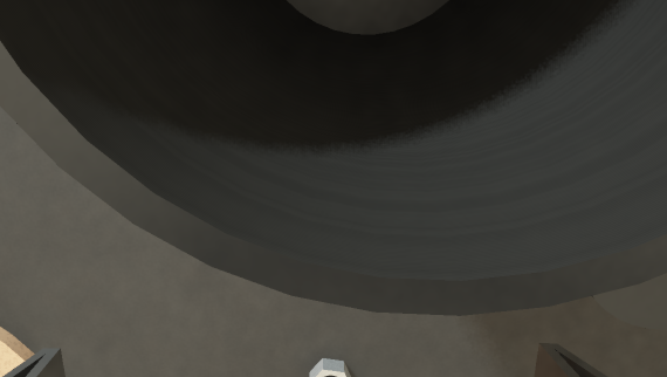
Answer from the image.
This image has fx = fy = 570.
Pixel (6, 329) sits 0.144 m from the camera.
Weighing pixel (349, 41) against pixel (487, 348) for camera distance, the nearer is pixel (349, 41).
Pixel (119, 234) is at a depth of 0.136 m.
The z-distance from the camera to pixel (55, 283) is 0.140 m.
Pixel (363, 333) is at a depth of 0.145 m.
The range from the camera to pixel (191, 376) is 0.150 m.
